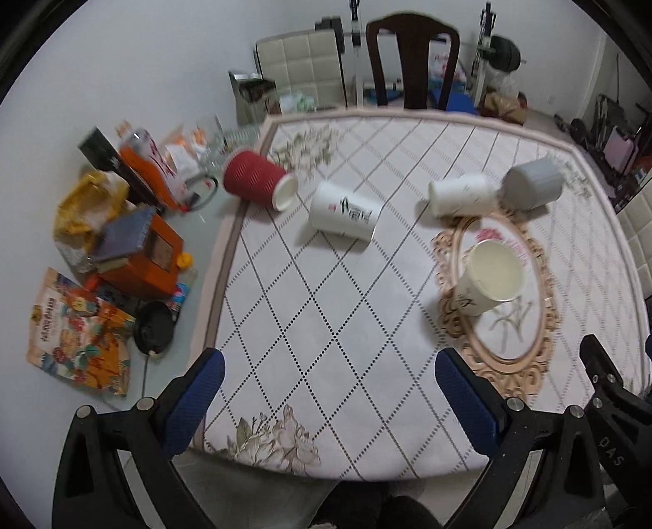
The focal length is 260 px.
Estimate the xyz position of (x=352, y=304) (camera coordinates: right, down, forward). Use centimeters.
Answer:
(3.3, 5.1, 32.0)

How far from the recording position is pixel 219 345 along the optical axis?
1.044 ft

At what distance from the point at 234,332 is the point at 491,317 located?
346 millimetres

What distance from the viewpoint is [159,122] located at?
1.577 feet

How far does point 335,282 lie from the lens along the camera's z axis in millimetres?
338

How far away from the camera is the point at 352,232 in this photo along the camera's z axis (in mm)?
334

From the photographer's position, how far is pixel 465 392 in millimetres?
78

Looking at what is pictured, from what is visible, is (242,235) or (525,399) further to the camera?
(242,235)

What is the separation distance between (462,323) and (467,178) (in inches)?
7.97

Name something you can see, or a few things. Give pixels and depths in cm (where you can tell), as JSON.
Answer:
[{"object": "red ribbed cup", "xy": [258, 185], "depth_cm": 36.5}, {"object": "colourful packet", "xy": [78, 336]}, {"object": "yellow bag", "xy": [87, 209]}, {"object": "orange box", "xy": [149, 257], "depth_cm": 31.8}, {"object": "black lid", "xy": [154, 330], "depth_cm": 33.8}, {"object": "small white cup", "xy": [462, 194], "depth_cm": 31.2}]

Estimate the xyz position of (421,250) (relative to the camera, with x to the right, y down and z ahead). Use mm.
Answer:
(133, -20, 341)

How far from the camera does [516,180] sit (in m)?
0.321

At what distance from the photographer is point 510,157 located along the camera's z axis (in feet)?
1.346

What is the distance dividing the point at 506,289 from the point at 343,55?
84.19 inches

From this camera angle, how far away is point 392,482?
8.61 inches

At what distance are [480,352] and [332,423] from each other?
201 millimetres

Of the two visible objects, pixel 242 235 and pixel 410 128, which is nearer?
pixel 242 235

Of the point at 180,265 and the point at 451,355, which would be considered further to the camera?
the point at 180,265
